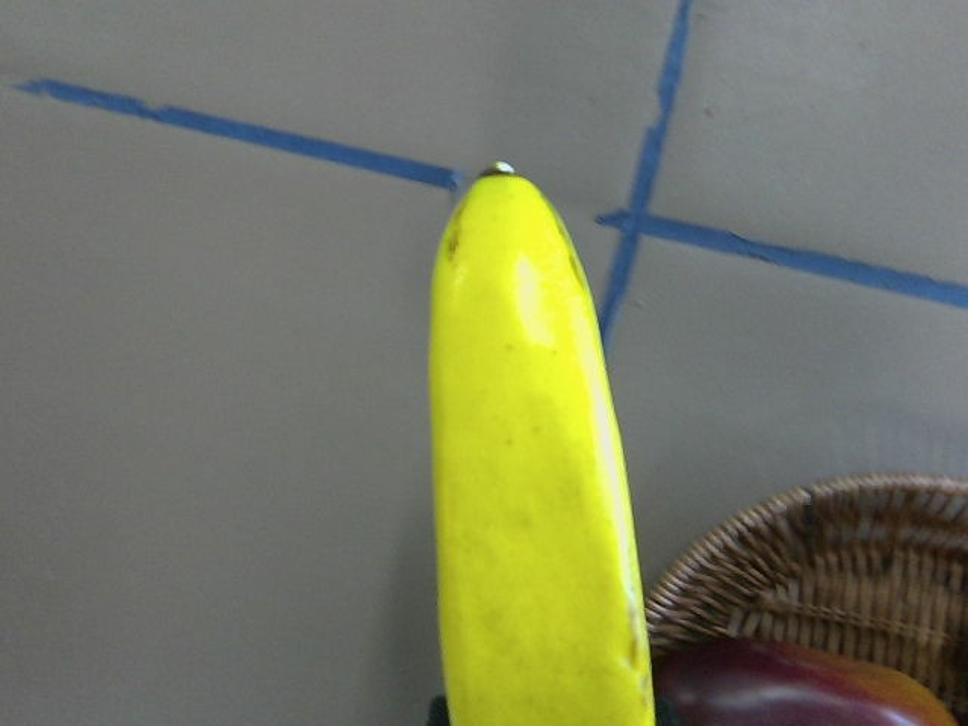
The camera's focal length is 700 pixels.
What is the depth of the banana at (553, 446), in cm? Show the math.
Physical size ~ 3.4 cm
Edges: (433, 459), (619, 440)
Apparent size = sqrt((619 - 433)**2 + (459 - 440)**2) = 187 px
Distance = focal length * physical size / apparent size = 700 * 3.4 / 187 = 12.7 cm
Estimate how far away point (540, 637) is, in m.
0.115
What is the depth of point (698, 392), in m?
0.327
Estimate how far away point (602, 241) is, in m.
0.337
